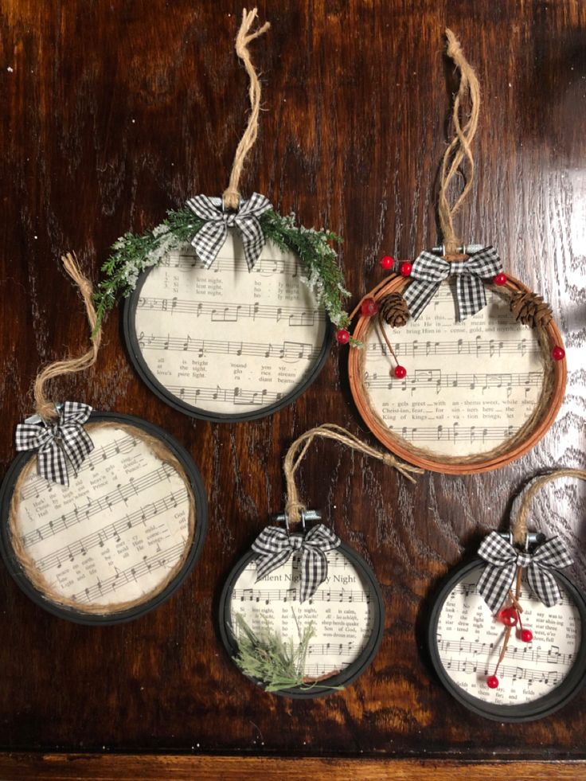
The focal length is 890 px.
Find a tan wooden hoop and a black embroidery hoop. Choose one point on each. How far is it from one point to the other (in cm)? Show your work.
Tan wooden hoop: at (431, 460), depth ~ 45.0 cm
Black embroidery hoop: at (191, 408), depth ~ 45.3 cm
Difference in the image plane ~ 12.5 cm
Depth difference = 45.3 - 45.0 = 0.3 cm
Total distance = sqrt(difference in the image plane**2 + depth difference**2) = sqrt(12.5**2 + 0.3**2) = 12.5 cm
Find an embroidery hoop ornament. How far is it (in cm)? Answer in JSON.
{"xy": [498, 284], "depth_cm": 44.1}
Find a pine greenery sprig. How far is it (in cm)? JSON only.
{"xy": [187, 228], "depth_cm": 44.5}
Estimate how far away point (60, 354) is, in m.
0.467
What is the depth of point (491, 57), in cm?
45.7
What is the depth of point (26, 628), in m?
0.468
